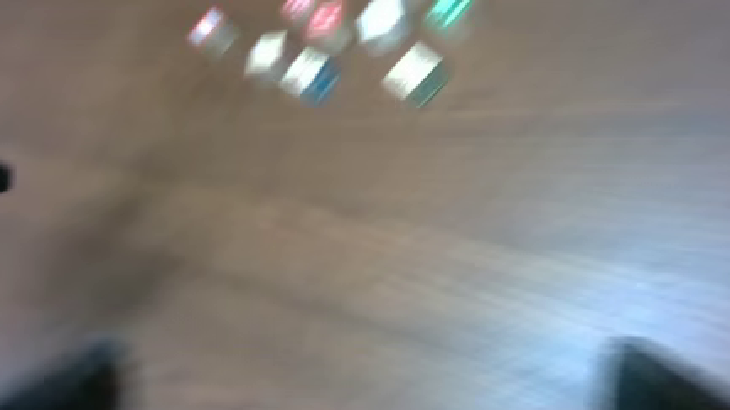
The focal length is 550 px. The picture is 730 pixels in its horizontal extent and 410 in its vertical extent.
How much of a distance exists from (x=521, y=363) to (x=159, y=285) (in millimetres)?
334

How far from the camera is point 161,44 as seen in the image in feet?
2.080

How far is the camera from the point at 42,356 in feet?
1.818

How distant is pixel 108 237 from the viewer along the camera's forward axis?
0.567m

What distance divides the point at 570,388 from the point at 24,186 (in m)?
0.634

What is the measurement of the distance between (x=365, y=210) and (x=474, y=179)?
93mm

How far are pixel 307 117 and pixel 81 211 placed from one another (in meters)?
0.285

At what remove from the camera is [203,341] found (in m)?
0.482

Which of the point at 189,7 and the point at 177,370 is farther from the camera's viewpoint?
the point at 189,7

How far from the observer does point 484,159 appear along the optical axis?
16.79 inches

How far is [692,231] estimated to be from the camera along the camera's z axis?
354mm

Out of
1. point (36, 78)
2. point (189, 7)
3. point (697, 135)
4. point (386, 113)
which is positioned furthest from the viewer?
point (36, 78)

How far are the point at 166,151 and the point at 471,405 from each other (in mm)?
393

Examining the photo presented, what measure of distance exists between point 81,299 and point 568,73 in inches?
19.90

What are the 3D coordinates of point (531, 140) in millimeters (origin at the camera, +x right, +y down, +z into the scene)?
(127, -49, 416)

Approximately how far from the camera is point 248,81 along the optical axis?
55.5 cm

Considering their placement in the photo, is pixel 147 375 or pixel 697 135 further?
pixel 147 375

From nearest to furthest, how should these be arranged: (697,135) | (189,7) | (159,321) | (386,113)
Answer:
1. (697,135)
2. (386,113)
3. (159,321)
4. (189,7)

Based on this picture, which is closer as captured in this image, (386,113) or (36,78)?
(386,113)

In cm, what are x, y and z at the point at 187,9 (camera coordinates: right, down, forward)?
(-21.1, -23.3, 63.4)

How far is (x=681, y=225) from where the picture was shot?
0.357 metres

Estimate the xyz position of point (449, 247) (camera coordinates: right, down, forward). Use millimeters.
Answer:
(64, 31, 417)

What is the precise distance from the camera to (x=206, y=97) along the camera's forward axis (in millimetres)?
574
